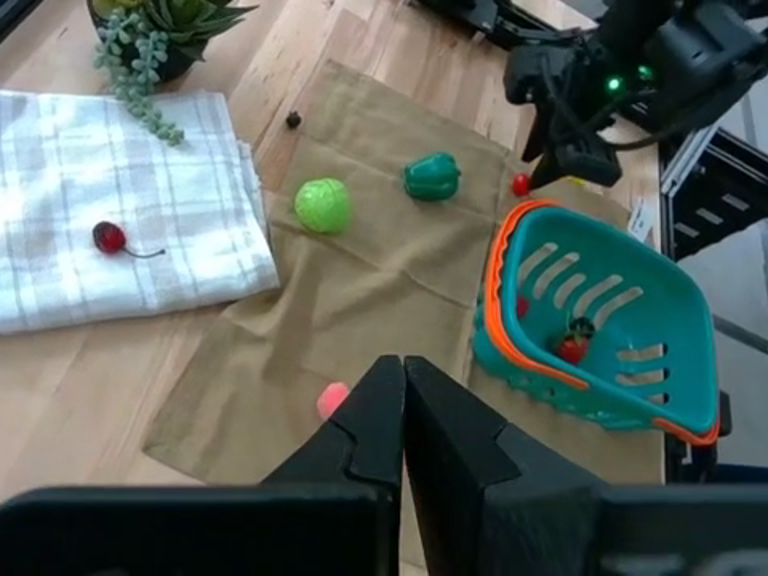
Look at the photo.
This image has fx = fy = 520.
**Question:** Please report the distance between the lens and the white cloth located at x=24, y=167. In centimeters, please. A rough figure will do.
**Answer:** Roughly 38 centimeters.

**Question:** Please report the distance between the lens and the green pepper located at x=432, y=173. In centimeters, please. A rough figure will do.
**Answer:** Roughly 51 centimeters.

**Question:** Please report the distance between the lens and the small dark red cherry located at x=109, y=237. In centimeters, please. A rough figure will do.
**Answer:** Roughly 38 centimeters.

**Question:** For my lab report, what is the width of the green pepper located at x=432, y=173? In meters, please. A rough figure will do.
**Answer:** Roughly 0.05 meters.

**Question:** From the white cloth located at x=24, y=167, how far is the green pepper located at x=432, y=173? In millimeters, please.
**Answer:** Roughly 347 millimeters.

